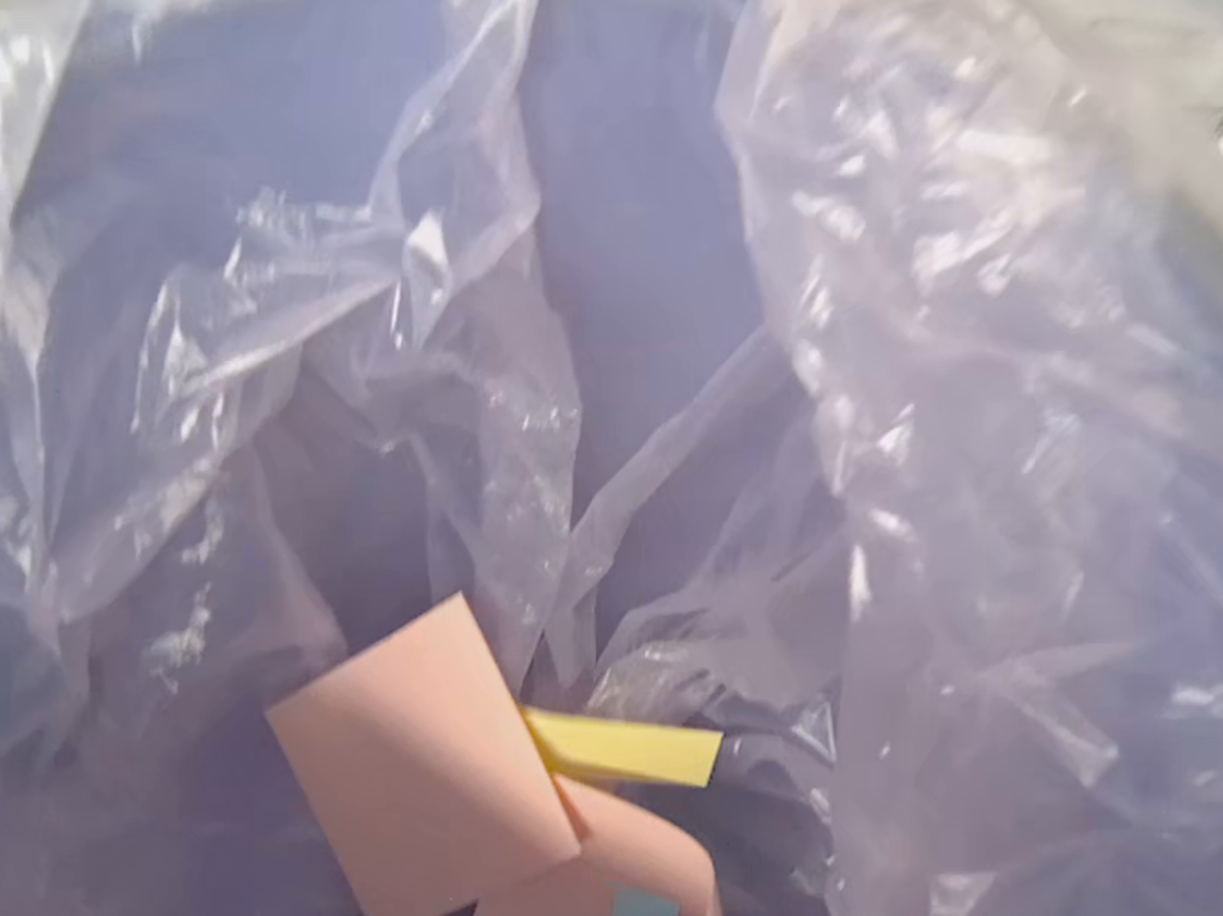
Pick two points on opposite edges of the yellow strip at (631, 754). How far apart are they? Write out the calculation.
Real size ~ 5.0 cm
Opposite edges: (536, 743), (713, 765)
Apparent size = sqrt((713 - 536)**2 + (765 - 743)**2) = 178 px
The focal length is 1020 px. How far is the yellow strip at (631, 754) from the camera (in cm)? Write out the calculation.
Distance = focal length * real size / apparent size = 1020 * 5.0 / 178 = 28.7 cm
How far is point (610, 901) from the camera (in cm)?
28.4
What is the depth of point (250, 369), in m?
0.207
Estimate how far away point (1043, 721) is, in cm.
16.0
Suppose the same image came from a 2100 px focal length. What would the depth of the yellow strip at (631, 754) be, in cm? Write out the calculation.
Distance = focal length * real size / apparent size = 2100 * 5.0 / 178 = 59.0 cm
